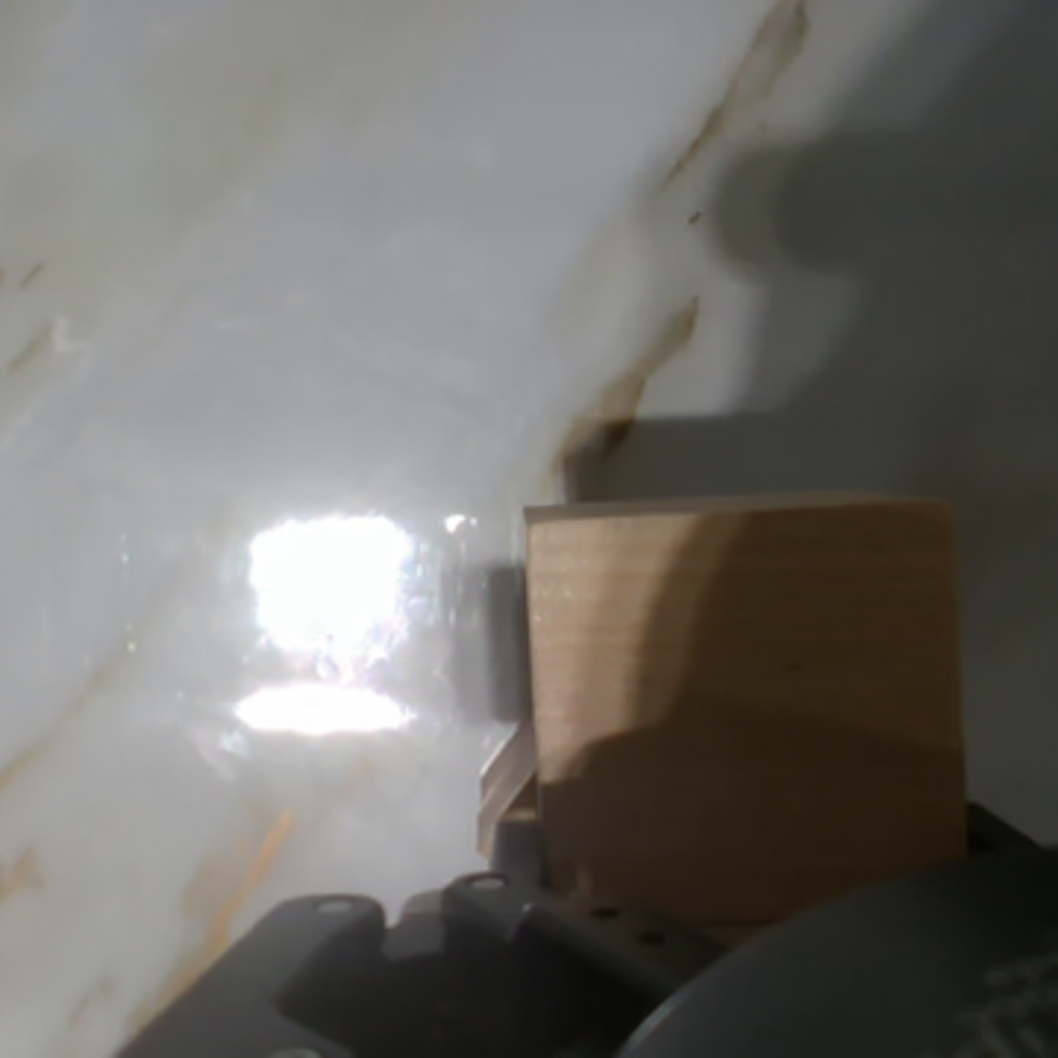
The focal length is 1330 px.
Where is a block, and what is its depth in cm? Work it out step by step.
Position in the image: (739, 706)
Edges: (535, 723), (958, 708)
Size in pixels = sqrt((958 - 535)^2 + (723 - 708)^2) = 423 px
True size: about 6.0 cm
Depth = focal length * true size / size in pixels = 1330 * 6.0 / 423 = 18.9 cm
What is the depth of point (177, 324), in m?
0.300
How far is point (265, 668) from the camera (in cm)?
30.5
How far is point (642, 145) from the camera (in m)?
0.298
